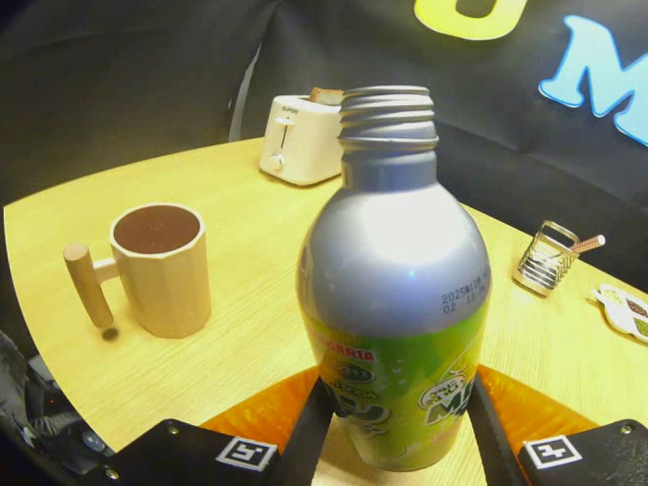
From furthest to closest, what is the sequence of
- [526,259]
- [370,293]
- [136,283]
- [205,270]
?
[526,259], [205,270], [136,283], [370,293]

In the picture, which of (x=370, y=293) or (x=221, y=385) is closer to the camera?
(x=370, y=293)

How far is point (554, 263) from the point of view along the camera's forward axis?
1.246 feet

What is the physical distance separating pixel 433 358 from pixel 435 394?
0.89 inches

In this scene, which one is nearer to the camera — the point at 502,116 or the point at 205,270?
the point at 205,270

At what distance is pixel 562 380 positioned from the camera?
252 mm

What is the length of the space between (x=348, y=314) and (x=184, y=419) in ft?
0.75

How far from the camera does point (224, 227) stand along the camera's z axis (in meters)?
0.46

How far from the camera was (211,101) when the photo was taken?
38.73 inches

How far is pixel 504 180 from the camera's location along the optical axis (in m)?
0.66

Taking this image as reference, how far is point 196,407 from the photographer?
21.9cm

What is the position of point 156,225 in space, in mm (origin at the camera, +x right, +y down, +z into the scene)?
(-166, -19, 285)

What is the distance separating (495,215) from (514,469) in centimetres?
76.2

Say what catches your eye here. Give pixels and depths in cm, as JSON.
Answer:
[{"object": "bench", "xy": [235, 270], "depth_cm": 37.6}]

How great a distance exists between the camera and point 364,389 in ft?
0.31

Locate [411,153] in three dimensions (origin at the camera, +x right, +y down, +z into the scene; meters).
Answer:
(0.023, -0.028, 0.080)

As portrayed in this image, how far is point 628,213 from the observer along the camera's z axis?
49.0cm

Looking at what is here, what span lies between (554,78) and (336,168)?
558 millimetres
